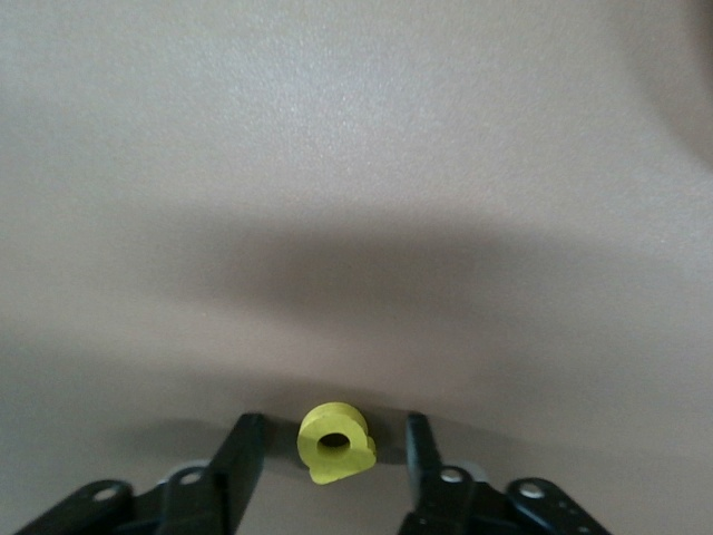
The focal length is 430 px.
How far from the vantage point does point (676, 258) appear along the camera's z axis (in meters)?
0.140

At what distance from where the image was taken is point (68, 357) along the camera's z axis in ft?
0.479

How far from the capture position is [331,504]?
0.521 ft

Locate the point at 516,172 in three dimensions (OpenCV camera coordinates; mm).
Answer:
(49, -31, 133)

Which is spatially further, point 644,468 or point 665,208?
point 644,468

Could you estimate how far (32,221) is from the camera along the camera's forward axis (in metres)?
0.136

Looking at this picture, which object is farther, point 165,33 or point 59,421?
point 59,421

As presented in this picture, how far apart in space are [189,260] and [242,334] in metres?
0.030

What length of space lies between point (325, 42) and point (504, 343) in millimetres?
110

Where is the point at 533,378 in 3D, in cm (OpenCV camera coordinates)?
(6.0, 3.7, 14.8)

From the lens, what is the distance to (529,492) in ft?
0.342

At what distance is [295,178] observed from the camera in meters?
0.134

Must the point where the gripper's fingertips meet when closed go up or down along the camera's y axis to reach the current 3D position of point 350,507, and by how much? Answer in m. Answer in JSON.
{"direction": "down", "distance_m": 0.025}

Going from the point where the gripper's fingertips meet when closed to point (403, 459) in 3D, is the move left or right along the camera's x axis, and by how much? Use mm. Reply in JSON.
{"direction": "right", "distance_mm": 26}

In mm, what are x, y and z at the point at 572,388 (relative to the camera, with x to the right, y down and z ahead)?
(74, 40, 149)

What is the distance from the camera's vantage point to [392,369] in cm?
14.7

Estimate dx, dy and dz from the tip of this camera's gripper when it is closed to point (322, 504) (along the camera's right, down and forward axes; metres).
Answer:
(-0.004, 0.024, -0.006)

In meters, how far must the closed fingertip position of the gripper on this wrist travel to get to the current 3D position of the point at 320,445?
0.014

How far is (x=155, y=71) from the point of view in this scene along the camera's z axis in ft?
0.417

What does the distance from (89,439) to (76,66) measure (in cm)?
12.4

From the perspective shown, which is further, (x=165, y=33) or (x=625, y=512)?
(x=625, y=512)

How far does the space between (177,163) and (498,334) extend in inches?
4.61

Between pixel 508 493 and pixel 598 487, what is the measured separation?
0.251ft

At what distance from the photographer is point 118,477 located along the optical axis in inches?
6.13

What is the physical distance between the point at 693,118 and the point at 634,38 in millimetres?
31
